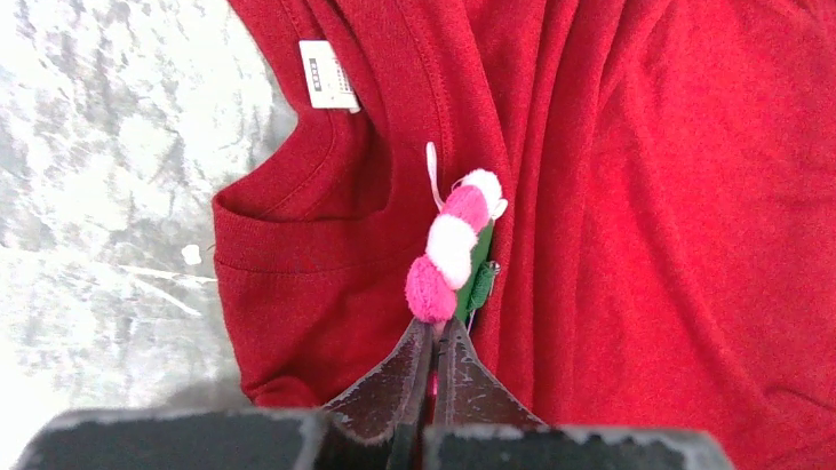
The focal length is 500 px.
**Question:** If an object at the centre and the red T-shirt seen at (698, 128) were listed from right to left, would the red T-shirt seen at (698, 128) be listed after or before the centre object?
**Answer:** Before

**Question:** Would a gripper entering from the right border of the photo reach the red T-shirt seen at (698, 128) sooner than one entering from the left border?
**Answer:** Yes

